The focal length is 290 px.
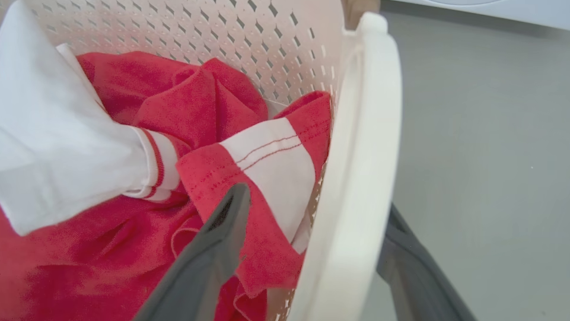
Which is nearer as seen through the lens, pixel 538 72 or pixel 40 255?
pixel 40 255

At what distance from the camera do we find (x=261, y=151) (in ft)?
0.443

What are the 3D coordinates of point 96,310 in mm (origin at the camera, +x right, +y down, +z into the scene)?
(-102, 81, 160)

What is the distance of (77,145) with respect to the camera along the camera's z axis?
133 millimetres

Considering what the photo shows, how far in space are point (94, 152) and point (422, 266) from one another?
0.137 meters

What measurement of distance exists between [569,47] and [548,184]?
134mm

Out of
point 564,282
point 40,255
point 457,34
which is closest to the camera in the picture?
point 40,255

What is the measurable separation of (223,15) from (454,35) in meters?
0.217

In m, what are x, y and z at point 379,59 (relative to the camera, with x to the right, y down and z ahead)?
(0.023, -0.025, 0.071)

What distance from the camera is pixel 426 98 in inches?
9.92

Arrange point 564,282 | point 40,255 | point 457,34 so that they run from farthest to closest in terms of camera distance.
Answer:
1. point 457,34
2. point 564,282
3. point 40,255

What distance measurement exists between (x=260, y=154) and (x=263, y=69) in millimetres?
85

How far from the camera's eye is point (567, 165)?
0.217 meters

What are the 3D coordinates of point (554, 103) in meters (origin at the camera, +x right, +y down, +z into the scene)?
(0.231, -0.049, 0.234)

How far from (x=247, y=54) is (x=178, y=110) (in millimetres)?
61

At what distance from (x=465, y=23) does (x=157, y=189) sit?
30.2 centimetres

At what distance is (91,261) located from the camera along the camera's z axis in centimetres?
14.6

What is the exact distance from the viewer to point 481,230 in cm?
21.4

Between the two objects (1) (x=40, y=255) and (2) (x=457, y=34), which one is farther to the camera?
(2) (x=457, y=34)

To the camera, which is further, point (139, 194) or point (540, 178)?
point (540, 178)

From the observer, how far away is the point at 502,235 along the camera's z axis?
0.691 ft

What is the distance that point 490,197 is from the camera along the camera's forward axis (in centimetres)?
22.1

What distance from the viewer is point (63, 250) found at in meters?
0.137
